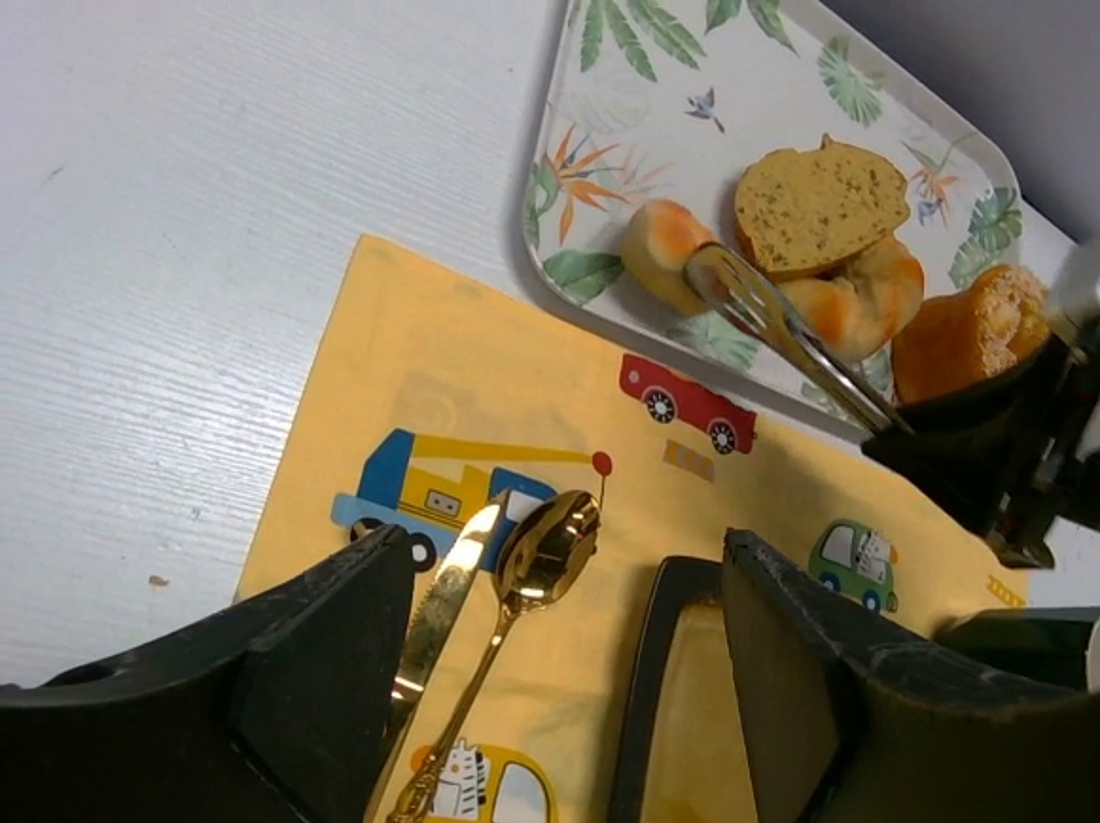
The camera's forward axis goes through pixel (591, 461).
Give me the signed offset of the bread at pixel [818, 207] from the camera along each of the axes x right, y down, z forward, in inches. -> 5.5, -6.2, 18.0
